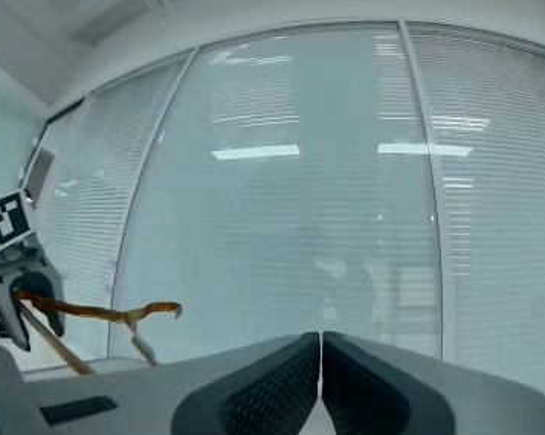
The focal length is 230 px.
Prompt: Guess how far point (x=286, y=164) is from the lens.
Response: 73.2 centimetres

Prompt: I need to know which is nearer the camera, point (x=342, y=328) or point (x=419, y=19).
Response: point (x=342, y=328)

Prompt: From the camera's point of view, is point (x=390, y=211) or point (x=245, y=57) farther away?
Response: point (x=245, y=57)

